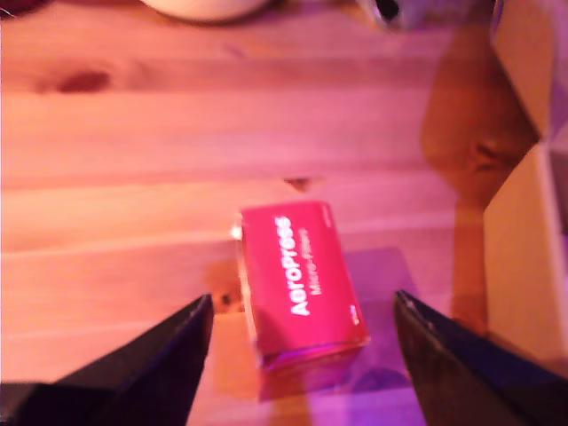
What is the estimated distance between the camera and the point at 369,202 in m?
0.268

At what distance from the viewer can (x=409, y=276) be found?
0.238 meters

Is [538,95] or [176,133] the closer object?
[538,95]

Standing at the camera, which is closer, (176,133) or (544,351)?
(544,351)

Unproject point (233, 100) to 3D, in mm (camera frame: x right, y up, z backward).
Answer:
(-42, 92, -317)

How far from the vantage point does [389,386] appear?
20.2 cm

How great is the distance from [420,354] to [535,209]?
136 mm

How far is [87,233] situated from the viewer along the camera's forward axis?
9.46 inches

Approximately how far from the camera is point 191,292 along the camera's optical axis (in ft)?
0.734

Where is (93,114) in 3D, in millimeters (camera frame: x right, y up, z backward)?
(-143, 75, -298)

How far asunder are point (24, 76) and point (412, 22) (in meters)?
0.343

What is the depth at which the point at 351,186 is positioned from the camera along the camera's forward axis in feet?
0.902

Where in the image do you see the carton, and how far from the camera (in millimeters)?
[301, 282], 155 millimeters

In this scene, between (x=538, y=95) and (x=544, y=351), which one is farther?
(x=538, y=95)

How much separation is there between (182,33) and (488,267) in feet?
1.038

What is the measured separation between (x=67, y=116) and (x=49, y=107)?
0.059 feet

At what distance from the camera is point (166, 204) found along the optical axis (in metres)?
0.256

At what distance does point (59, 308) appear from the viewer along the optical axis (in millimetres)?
214
